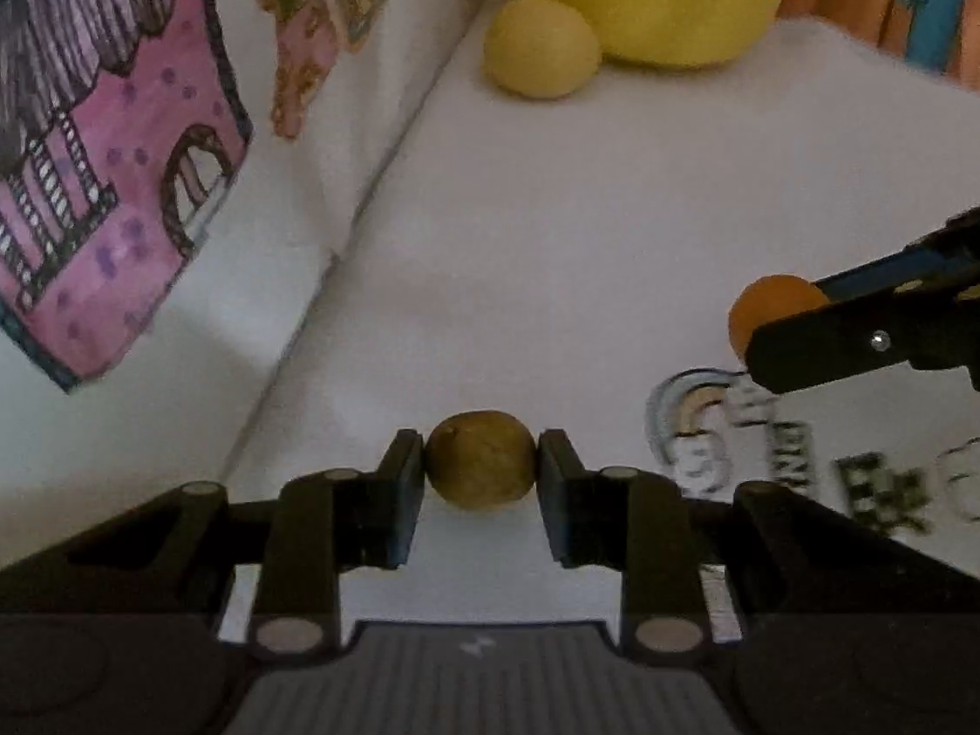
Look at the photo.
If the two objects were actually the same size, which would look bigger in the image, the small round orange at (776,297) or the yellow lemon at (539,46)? the small round orange
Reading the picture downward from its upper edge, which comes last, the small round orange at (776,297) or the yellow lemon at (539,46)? the small round orange
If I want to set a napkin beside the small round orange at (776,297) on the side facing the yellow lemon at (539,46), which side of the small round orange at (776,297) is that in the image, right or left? left
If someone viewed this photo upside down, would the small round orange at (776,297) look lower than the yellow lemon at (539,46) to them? no
